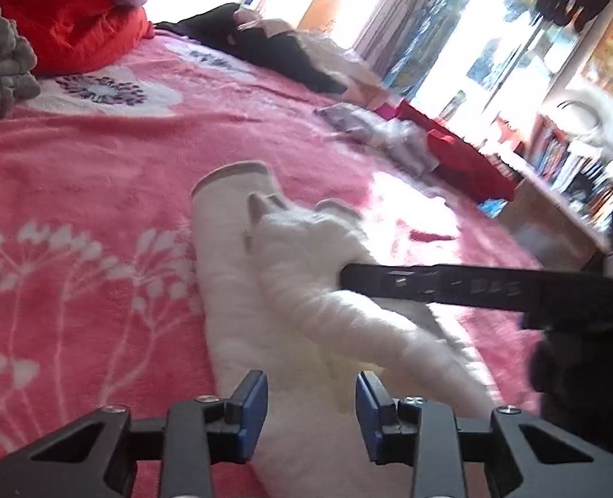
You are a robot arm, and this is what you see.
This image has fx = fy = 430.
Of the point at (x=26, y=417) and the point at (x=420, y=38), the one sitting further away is the point at (x=420, y=38).
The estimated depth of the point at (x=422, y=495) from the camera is 59 mm.
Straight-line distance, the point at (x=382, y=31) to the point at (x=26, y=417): 2481 mm.
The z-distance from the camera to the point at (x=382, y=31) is 2183 mm.
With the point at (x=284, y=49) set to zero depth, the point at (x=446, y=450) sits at -950 mm.
